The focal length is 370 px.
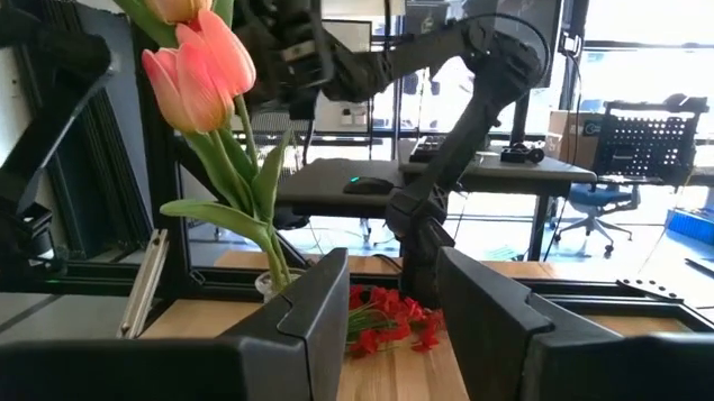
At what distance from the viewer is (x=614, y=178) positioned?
6.442ft

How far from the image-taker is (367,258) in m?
0.68

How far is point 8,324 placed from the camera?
475 mm

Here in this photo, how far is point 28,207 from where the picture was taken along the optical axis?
554 mm

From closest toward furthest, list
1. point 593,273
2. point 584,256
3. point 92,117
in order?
1. point 593,273
2. point 92,117
3. point 584,256

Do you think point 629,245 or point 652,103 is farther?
point 629,245

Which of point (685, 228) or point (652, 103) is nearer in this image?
point (652, 103)

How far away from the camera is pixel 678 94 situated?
175.4 cm

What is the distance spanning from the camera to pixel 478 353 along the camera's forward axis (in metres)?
0.08

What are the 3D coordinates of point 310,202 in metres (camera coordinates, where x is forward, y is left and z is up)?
(0.876, 0.109, -0.005)

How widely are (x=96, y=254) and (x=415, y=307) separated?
3.11 m

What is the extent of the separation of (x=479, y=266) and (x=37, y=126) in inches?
26.30

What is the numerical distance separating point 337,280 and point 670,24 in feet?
14.23

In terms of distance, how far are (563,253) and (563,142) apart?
147.1 cm

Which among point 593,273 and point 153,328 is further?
point 593,273

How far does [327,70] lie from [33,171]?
1.639 feet

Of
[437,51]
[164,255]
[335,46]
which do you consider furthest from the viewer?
[164,255]

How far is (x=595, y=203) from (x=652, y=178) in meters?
1.31

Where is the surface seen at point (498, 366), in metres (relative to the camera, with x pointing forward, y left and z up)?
(0.068, -0.027, -0.031)

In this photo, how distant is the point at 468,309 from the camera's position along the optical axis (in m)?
0.08

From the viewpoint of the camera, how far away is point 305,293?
75 millimetres

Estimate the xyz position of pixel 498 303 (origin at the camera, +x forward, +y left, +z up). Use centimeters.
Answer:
(6.8, -2.7, -2.0)

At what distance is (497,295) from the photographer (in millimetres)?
72
